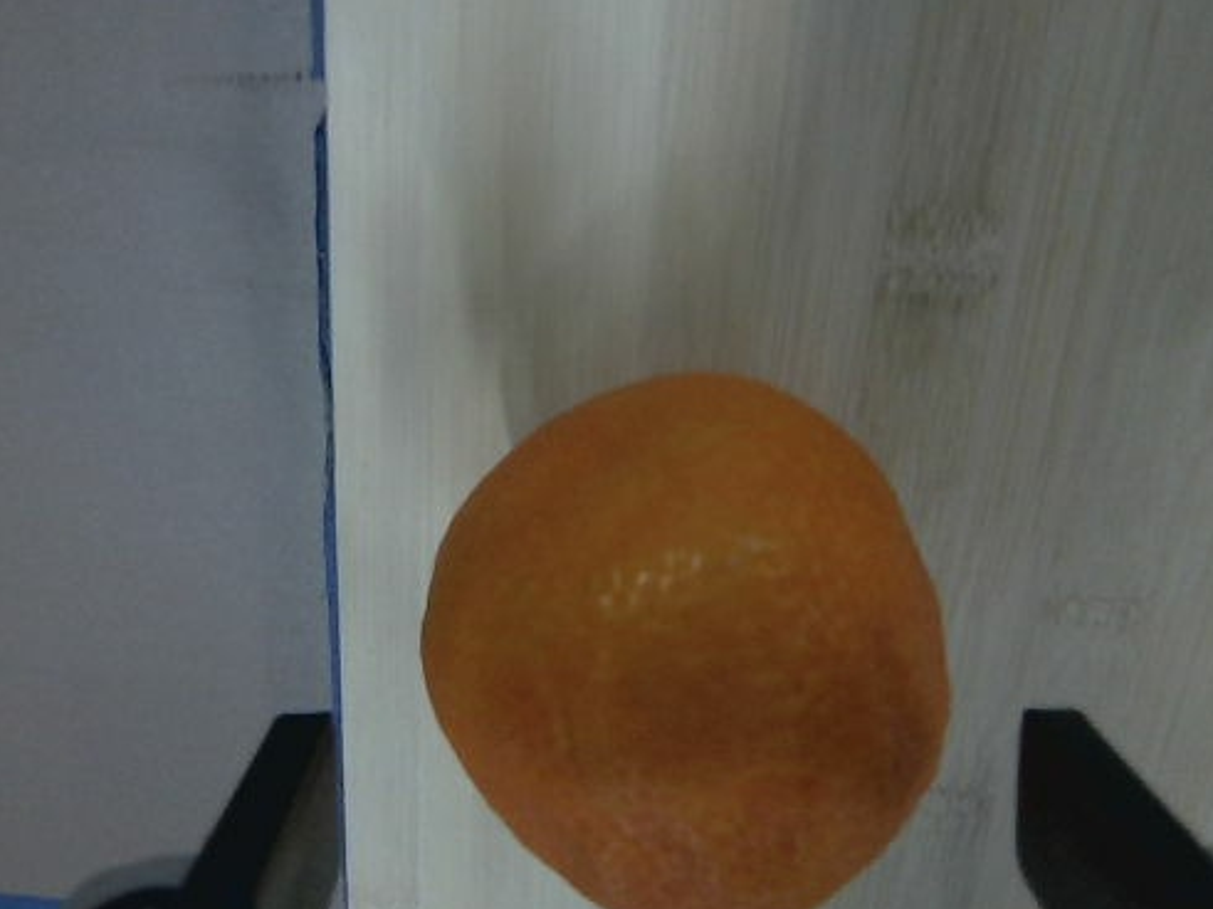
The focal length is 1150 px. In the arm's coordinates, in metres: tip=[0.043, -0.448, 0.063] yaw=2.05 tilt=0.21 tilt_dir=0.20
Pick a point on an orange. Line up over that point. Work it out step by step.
Orange: at (685, 655)
Going straight down, the gripper lands at: (668, 743)
Error right in the image ~ 0.002 m
Error up in the image ~ 0.024 m
Image right, in the arm's axes = (cos(yaw), sin(yaw)) = (cos(2.05), sin(2.05)) = (-0.461, 0.887)
Image up, in the arm's axes = (-sin(yaw), cos(yaw)) = (-0.887, -0.461)
Move = error right * image right + error up * image up = 0.002 * (-0.461, 0.887) + 0.024 * (-0.887, -0.461) = (-0.022, -0.009) m
Target = tip + move = (0.043, -0.448) + (-0.022, -0.009) = (0.021, -0.457) m
Length of the move = sqrt((-0.022)**2 + (-0.009)**2) = 0.024 m
Lined up to begin with (within 0.02 m)? 0.024 >= 0.02, so no
